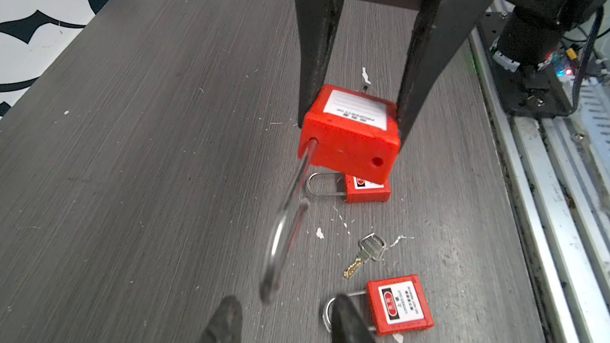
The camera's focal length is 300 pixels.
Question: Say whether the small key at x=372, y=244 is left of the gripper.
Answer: no

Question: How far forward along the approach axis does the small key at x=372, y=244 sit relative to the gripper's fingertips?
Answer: 6.5 inches.

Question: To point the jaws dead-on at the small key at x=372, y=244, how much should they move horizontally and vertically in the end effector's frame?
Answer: 3.6 inches to the right, 5.3 inches down.

